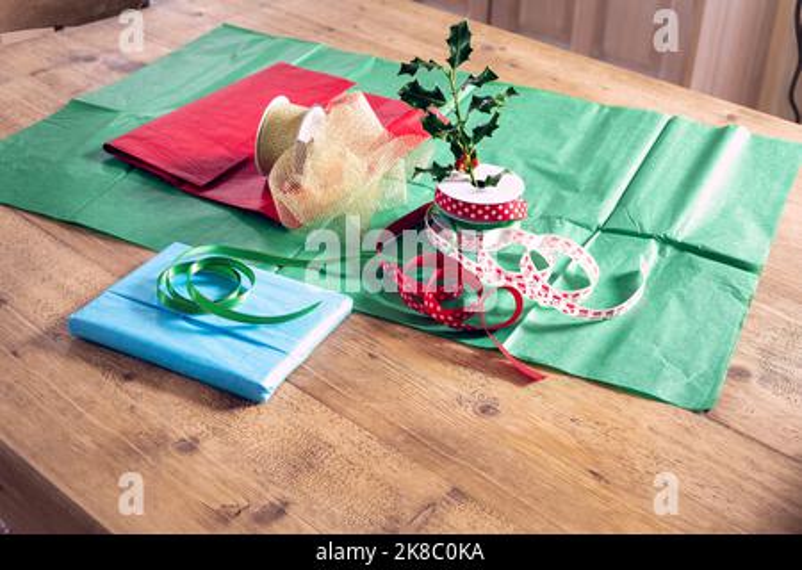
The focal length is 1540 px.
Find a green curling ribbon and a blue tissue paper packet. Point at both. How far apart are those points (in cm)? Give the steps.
Green curling ribbon: pixel (230, 275), depth ~ 148.9 cm
Blue tissue paper packet: pixel (211, 333), depth ~ 141.2 cm
Difference in the image plane ~ 5.5 cm
Depth difference = 148.9 - 141.2 = 7.7 cm
Straight-line distance = sqrt(difference in the image plane**2 + depth difference**2) = sqrt(5.5**2 + 7.7**2) = 9.5 cm
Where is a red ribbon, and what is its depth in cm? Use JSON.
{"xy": [448, 293], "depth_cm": 147.6}
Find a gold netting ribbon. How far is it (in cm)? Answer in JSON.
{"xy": [334, 161], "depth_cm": 157.6}
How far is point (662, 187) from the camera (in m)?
1.650
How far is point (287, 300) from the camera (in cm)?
145.4
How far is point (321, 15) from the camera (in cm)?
208.8
